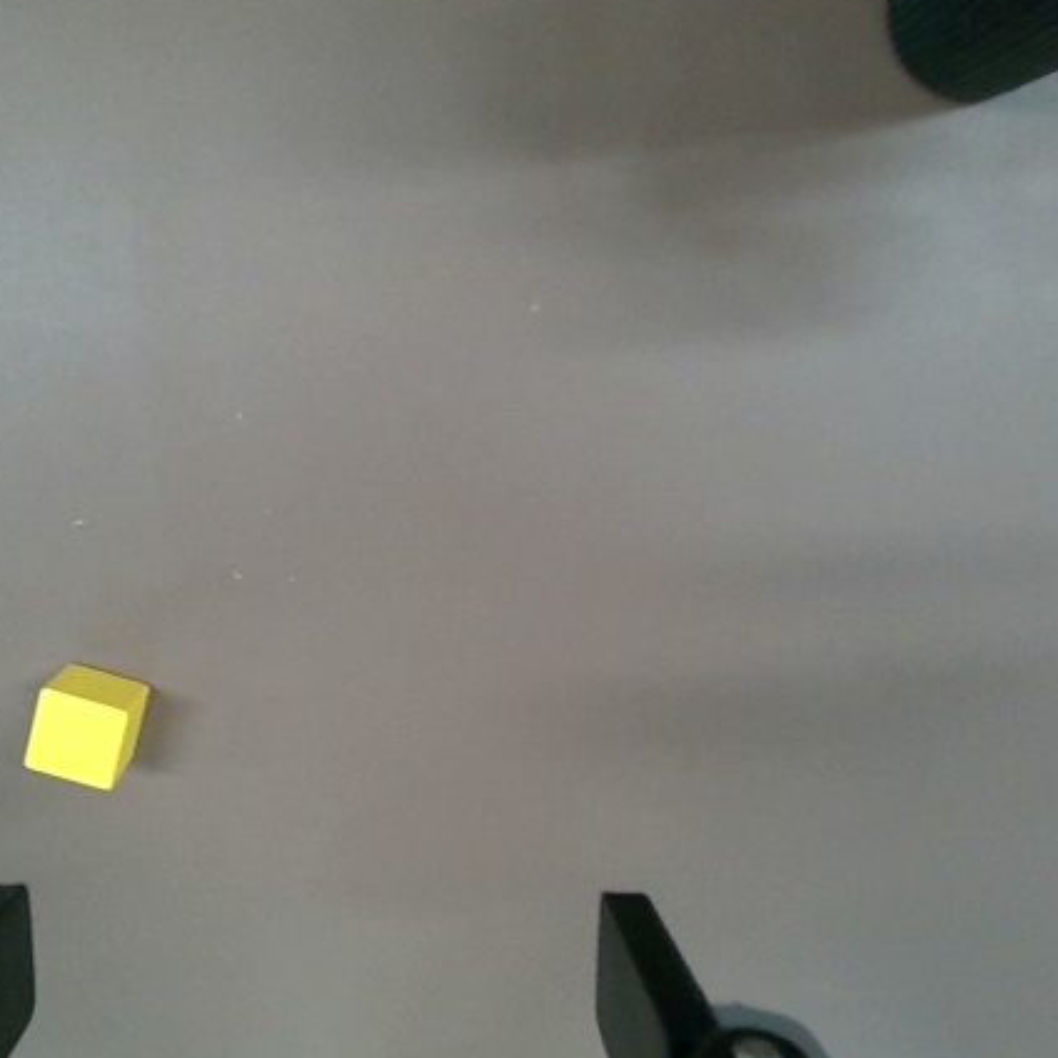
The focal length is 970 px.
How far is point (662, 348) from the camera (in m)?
0.53
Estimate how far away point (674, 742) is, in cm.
57.8
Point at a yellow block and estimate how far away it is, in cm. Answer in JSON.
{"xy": [91, 709], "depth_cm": 52.6}
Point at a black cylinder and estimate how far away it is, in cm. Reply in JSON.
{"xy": [976, 26], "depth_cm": 43.7}
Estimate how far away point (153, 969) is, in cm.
61.4
